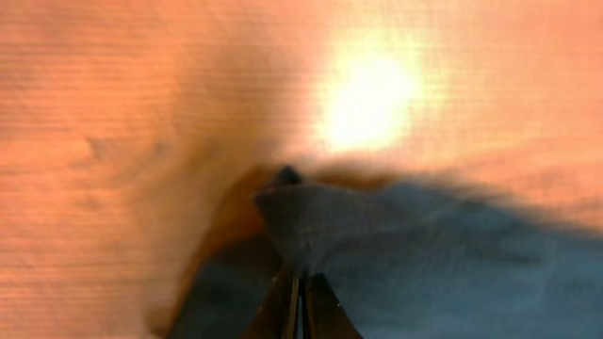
Let me know the depth of the spot at pixel (226, 198). In centimetres, please. Roughly is fine. Leave out the unit. 17
What's the depth of the spot at pixel (187, 71) in this frame, in centimetres? Roughly is fine. Leave out the unit. 16
depth from camera for the spot at pixel (393, 257)
In centimetres, please. Roughly is fine. Leave out the unit. 19
depth from camera for the spot at pixel (279, 121)
In centimetres, please. Roughly is fine. Leave out the unit. 17
What's the range from the camera to the spot at pixel (145, 221), in centimetres? Roughly is fine. Leave out the unit. 17
